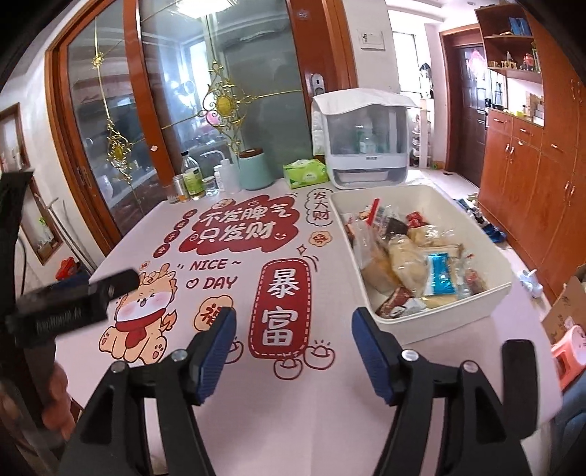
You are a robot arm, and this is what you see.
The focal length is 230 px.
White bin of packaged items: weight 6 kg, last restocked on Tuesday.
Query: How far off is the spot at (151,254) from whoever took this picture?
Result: 55.1 cm
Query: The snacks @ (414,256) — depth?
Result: 28.1 cm
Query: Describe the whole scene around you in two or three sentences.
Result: A table with a pale pink cover printed with red Chinese characters and a cartoon animal fills most of the view, with a white bin of packaged items on its right side. Bottles, a teal canister, a green packet and a white container with a clear front stand toward the far end. Behind the table are large wood-framed glass panels on the left, and reddish-brown wooden cabinets stand on the right.
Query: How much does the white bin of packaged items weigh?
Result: 6 kg
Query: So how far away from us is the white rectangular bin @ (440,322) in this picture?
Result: 22.2 cm
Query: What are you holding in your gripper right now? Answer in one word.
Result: Nothing
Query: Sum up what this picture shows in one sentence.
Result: An open black gripper is over a pink-covered table that holds a white bin full of packaged items, in a room with wooden cabinets and large glass panels.
